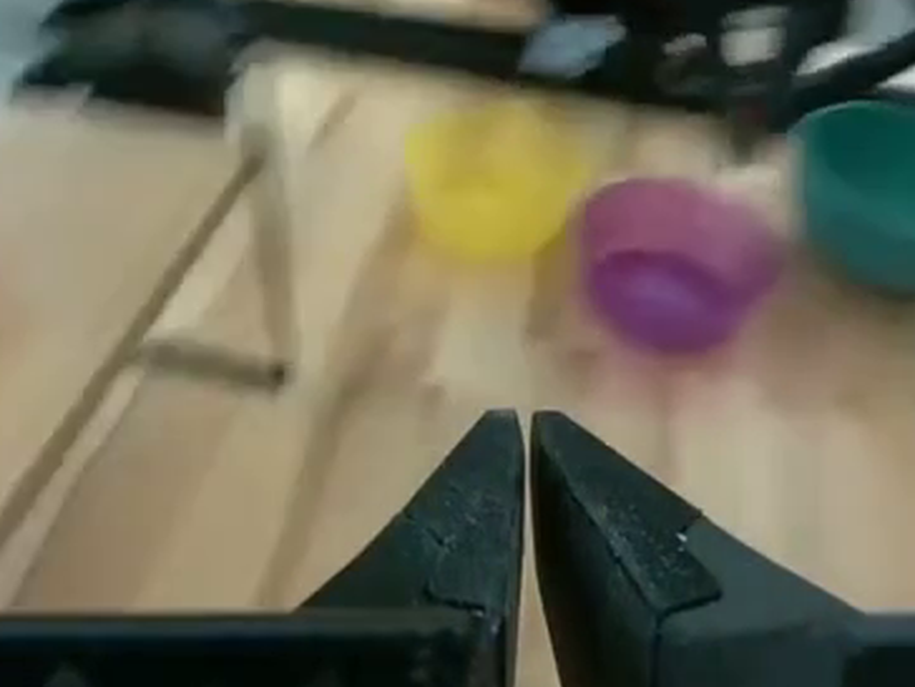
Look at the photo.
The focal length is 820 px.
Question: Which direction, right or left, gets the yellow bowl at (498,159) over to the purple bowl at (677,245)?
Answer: Right

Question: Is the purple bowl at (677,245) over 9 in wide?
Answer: No

